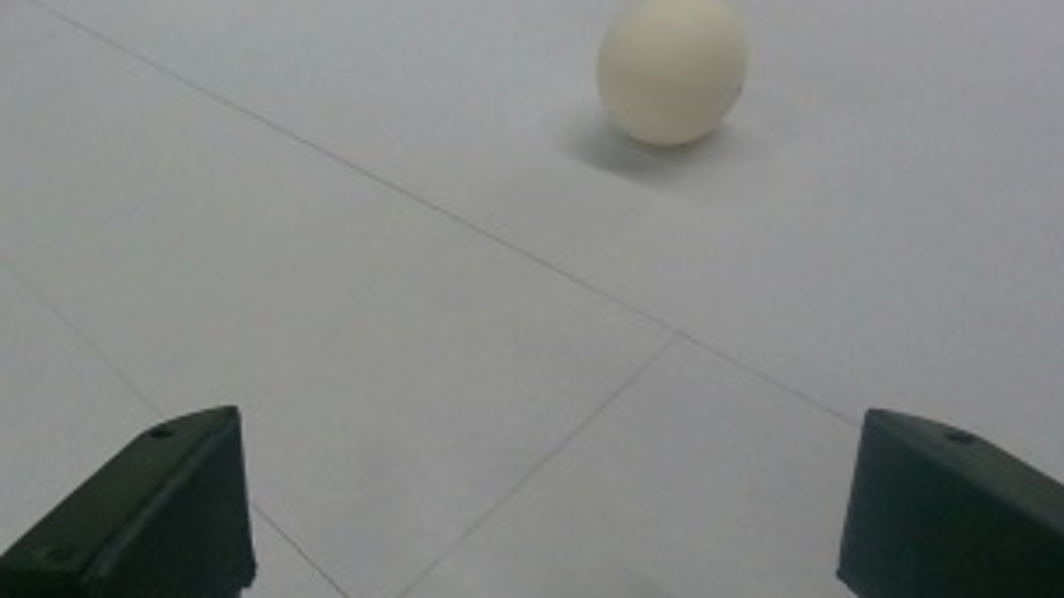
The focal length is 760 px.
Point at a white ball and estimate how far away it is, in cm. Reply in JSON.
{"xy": [673, 54], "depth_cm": 19.0}
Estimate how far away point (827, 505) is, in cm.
14.0
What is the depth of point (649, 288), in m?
0.182
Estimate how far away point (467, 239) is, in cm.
20.0
